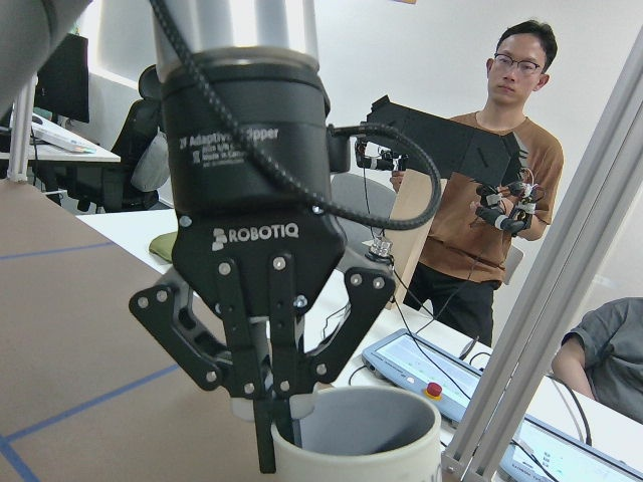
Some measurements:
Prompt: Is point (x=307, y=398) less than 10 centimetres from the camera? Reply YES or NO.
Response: NO

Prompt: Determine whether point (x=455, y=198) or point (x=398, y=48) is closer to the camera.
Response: Point (x=455, y=198), it seems.

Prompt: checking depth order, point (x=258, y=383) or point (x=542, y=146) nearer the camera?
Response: Point (x=258, y=383) is closer.

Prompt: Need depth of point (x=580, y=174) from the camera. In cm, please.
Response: Roughly 50 centimetres.

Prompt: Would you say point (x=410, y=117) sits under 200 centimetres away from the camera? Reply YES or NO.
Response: YES

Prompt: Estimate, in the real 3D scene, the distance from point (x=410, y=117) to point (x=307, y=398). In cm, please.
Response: It comes to 113 centimetres.

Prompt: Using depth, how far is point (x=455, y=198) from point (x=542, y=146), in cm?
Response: About 32 centimetres.

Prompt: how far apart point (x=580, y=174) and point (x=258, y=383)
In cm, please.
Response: Straight line: 44 centimetres.

